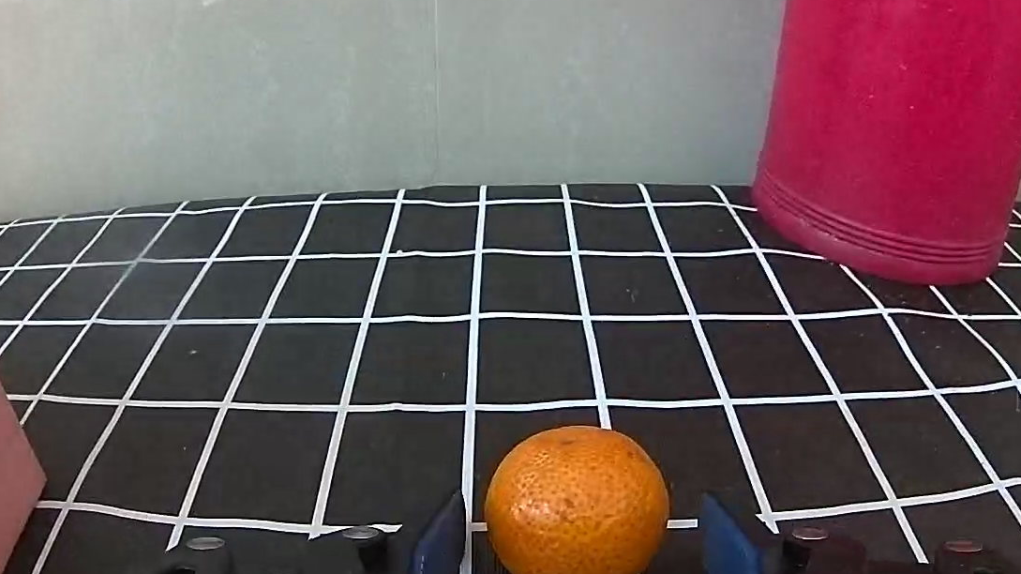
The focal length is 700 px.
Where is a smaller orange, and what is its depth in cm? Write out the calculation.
Position in the image: (579, 505)
Edges: (486, 520), (668, 503)
Size in pixels = √((668 − 486)² + (520 − 503)²) = 183 px
Actual size ≈ 3.8 cm
Depth = focal length × actual size / size in pixels = 700 × 3.8 / 183 = 14.5 cm
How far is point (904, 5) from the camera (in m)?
0.238
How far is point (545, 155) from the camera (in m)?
0.367
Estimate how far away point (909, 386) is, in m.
0.224
